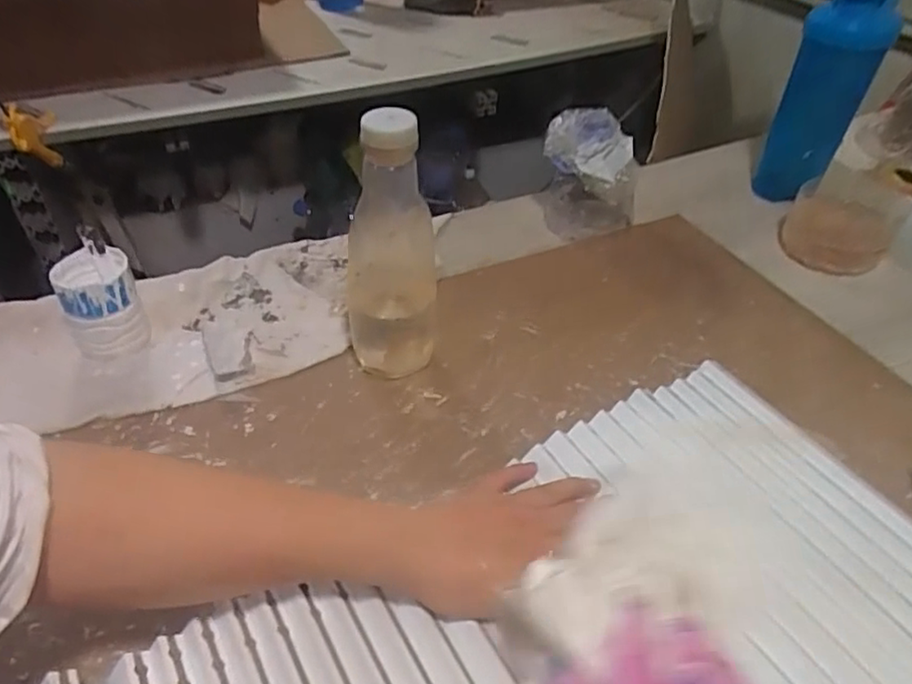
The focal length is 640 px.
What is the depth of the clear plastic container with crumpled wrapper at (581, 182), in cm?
72.3
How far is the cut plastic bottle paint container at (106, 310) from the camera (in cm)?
60.0
